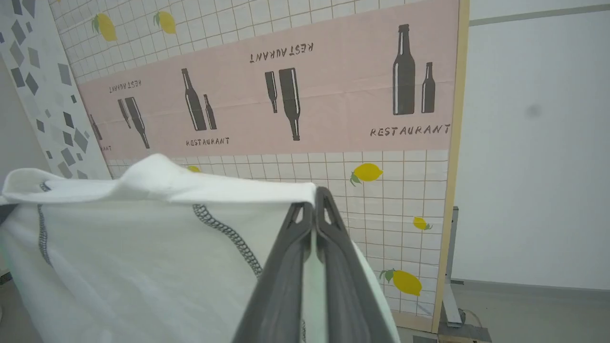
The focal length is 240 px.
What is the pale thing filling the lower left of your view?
A white cloth with dark stitching

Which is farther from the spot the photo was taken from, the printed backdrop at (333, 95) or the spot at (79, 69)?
The spot at (79, 69) is further away.

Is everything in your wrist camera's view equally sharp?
No, the gripper up close looks blurry while the background is clearer.

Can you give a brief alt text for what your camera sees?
Gripper holding white cloth before a patterned backdrop

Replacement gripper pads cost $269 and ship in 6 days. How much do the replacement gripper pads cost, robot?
$269

